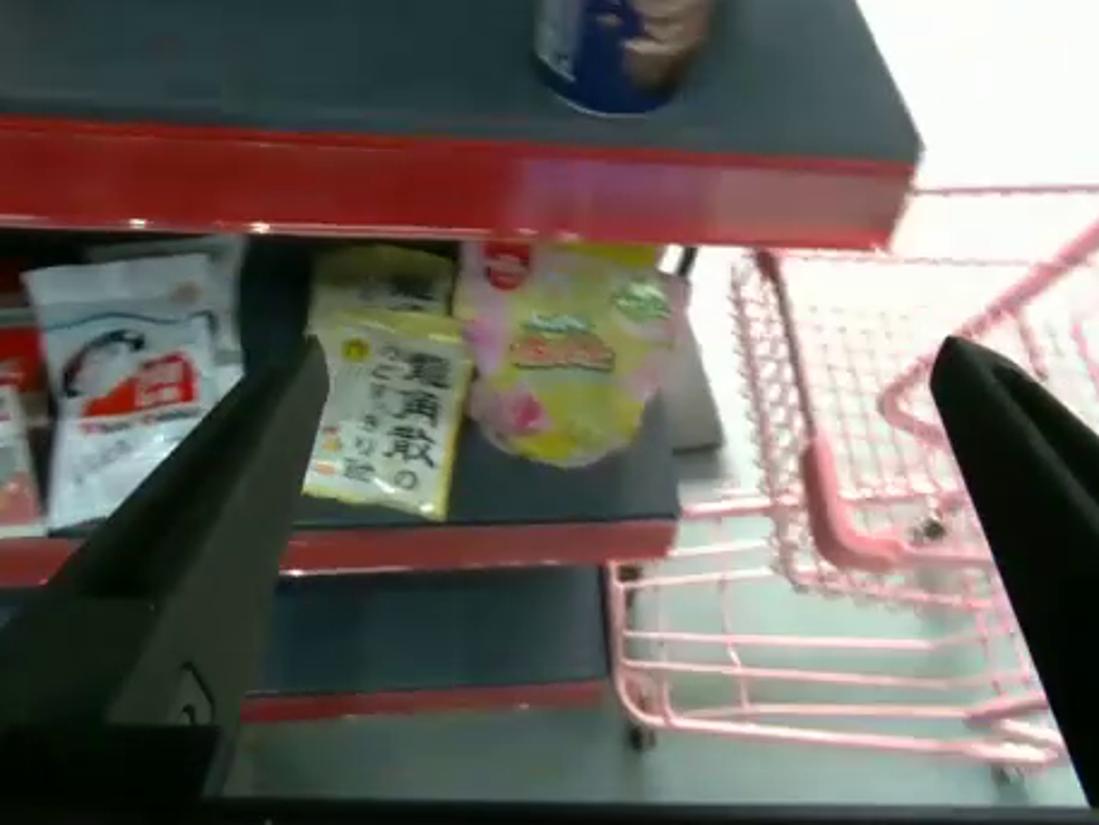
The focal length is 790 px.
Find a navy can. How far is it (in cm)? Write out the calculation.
Position in the image: (624, 27)
Edges: (535, 37), (705, 37)
Span in pixels = 705 - 535 = 170 px
True span ≈ 6.5 cm
Depth = focal length * true span / span in pixels = 790 * 6.5 / 170 = 30.2 cm
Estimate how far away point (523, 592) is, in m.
1.04
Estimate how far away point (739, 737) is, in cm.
99.5
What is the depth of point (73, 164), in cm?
28.7
